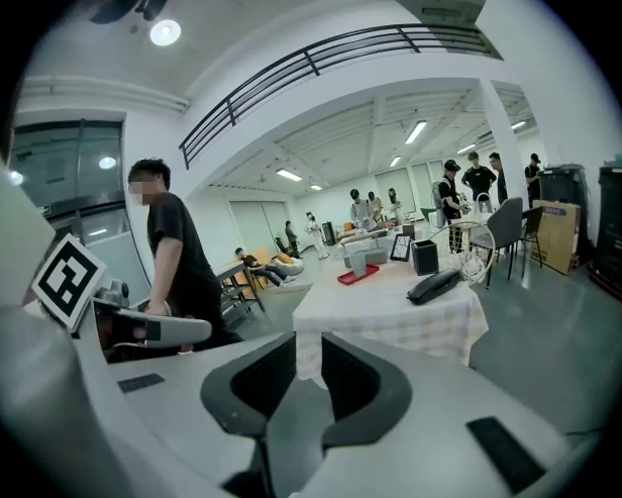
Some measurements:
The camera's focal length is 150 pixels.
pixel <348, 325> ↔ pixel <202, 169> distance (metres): 3.15
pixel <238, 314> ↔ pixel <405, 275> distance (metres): 2.24
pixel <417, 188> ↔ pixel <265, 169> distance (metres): 5.31
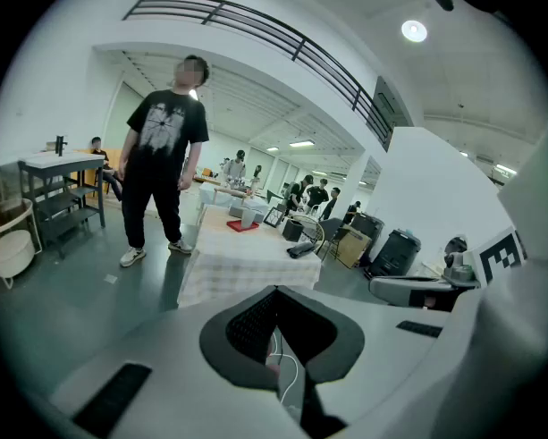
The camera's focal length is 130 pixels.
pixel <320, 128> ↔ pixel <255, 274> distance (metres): 3.55
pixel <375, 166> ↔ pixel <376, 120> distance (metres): 1.21
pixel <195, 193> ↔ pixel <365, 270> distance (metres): 5.08
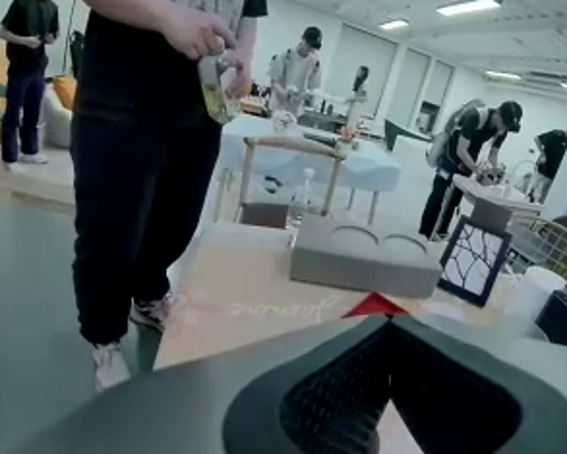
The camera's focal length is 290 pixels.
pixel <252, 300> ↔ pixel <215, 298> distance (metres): 0.05
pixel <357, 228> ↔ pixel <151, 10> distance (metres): 0.54
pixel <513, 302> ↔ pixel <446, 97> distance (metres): 5.13
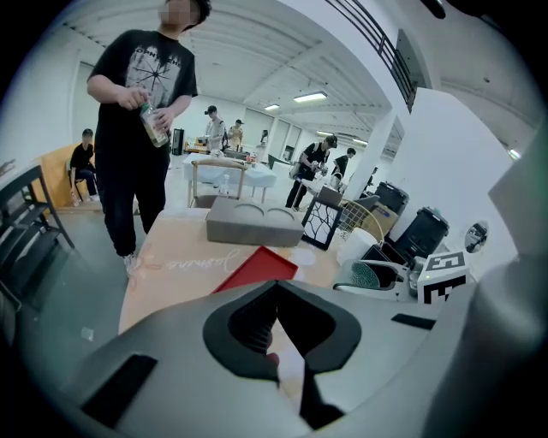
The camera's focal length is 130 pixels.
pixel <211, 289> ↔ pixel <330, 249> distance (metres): 0.35
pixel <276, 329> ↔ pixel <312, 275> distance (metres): 0.16
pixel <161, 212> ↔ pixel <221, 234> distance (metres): 0.22
